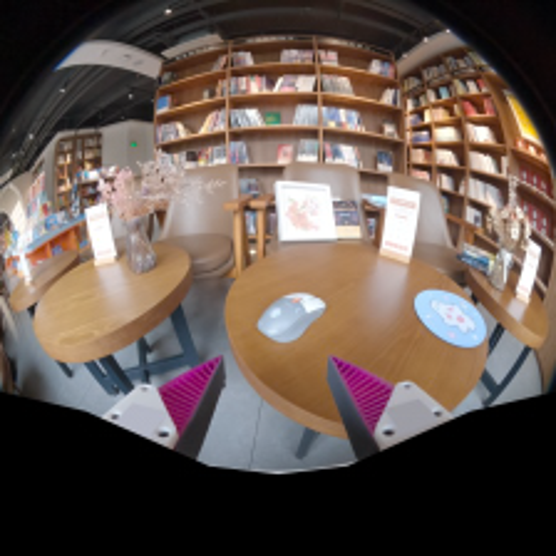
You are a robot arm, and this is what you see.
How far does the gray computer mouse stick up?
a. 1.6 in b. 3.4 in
a
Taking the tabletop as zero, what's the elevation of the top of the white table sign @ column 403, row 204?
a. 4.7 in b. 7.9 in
b
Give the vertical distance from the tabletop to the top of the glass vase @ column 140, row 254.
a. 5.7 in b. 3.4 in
a
